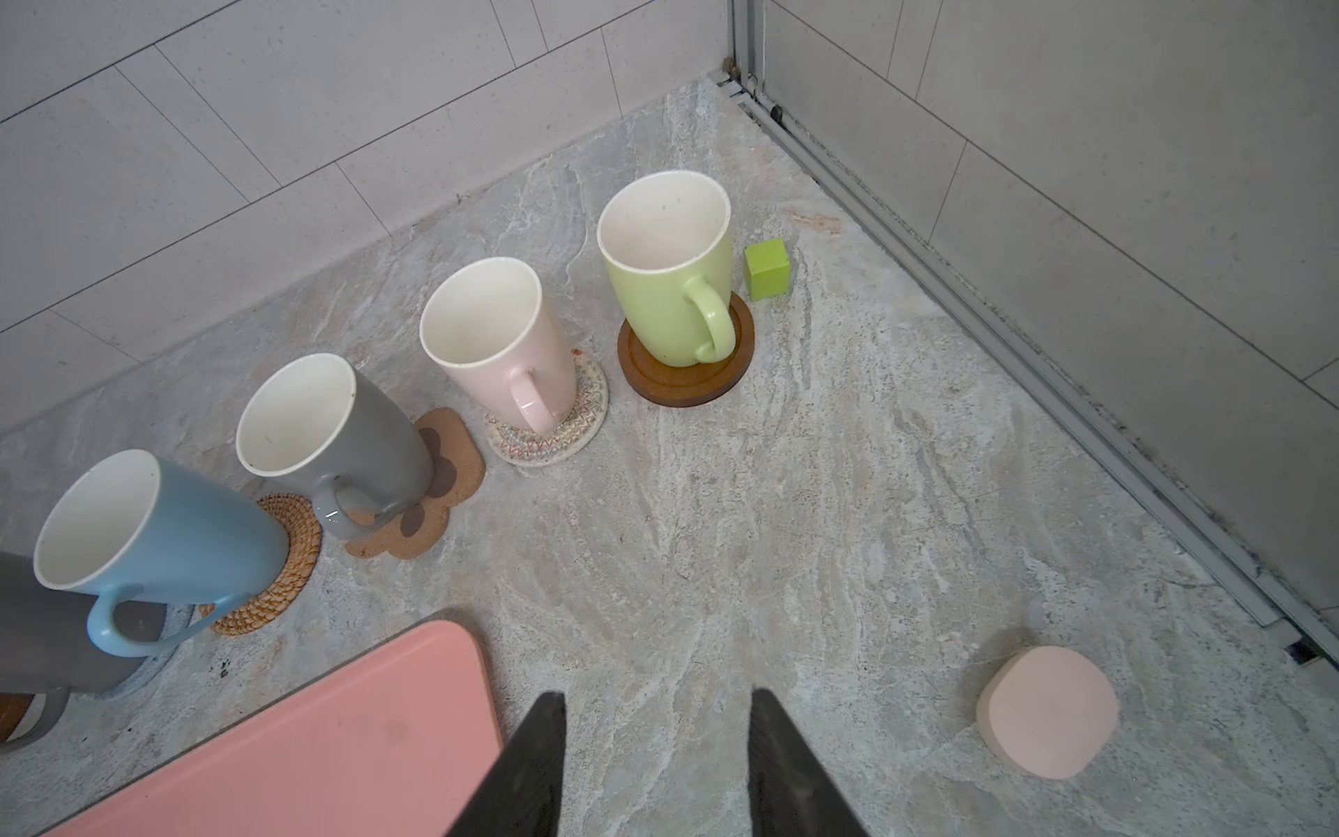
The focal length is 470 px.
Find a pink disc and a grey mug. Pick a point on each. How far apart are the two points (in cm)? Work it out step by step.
Pink disc: at (1047, 714), depth ≈ 22.0 cm
Grey mug: at (341, 435), depth ≈ 27.5 cm
Gap across the image ≈ 38.8 cm
Depth gap = 27.5 − 22.0 = 5.5 cm
Distance = √(gap across the image² + depth gap²) = √(38.8² + 5.5²) = 39.2 cm
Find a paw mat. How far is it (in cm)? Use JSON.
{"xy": [452, 464], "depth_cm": 37.2}
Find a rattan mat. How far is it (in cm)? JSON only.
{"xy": [283, 579], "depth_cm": 36.1}
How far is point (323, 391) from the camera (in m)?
0.321
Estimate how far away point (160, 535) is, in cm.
28.2
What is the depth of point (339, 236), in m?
0.539
